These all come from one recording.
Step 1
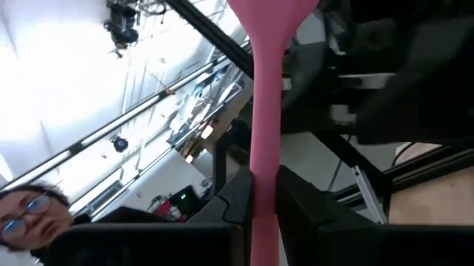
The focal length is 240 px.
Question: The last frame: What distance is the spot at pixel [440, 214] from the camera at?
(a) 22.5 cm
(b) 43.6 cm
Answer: b

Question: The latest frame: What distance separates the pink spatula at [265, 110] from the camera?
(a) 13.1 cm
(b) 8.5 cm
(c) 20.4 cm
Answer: b

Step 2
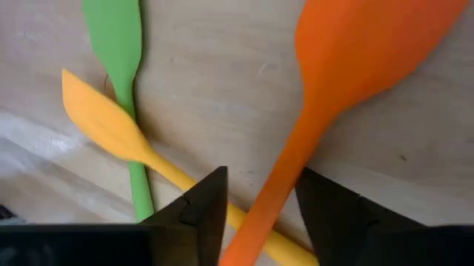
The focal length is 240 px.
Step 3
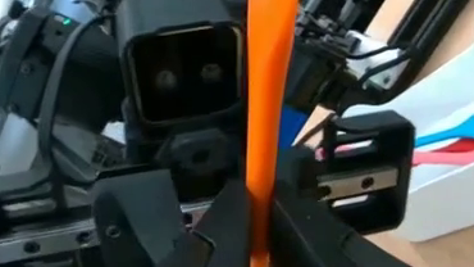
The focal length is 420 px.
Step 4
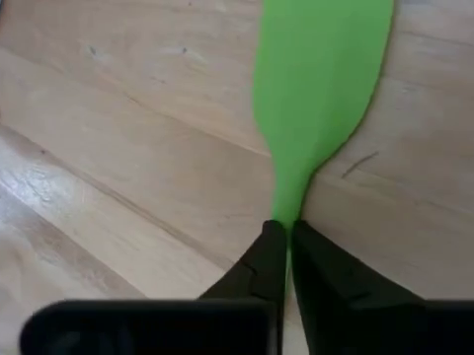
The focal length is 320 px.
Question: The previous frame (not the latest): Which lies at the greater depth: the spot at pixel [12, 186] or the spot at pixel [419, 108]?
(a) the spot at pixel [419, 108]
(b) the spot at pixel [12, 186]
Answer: a

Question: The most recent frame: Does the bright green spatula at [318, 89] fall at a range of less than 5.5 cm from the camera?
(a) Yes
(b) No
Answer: b

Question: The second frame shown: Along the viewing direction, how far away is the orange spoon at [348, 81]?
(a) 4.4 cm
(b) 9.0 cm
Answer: b

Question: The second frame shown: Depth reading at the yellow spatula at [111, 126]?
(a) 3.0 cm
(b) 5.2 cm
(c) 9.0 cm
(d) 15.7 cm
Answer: d

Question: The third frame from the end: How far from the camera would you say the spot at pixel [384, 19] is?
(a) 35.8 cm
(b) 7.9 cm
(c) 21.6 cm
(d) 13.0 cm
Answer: b

